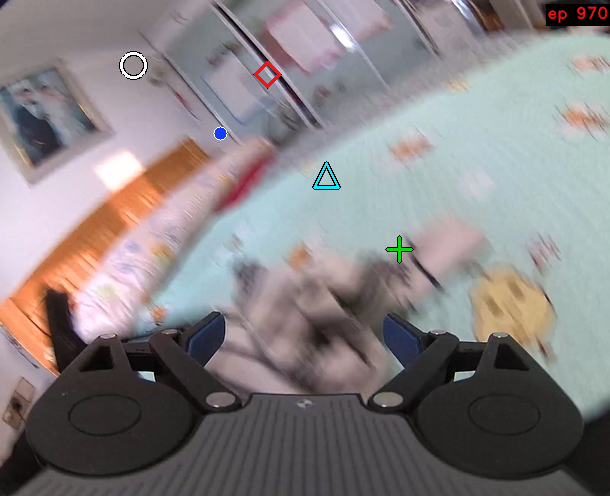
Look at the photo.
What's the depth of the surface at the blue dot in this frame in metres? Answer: approx. 2.52 m
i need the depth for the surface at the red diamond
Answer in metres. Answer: approx. 2.19 m
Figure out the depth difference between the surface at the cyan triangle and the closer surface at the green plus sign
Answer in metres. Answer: approx. 0.43 m
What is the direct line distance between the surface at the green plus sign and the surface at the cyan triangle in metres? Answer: approx. 0.48 m
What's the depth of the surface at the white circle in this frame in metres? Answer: approx. 1.79 m
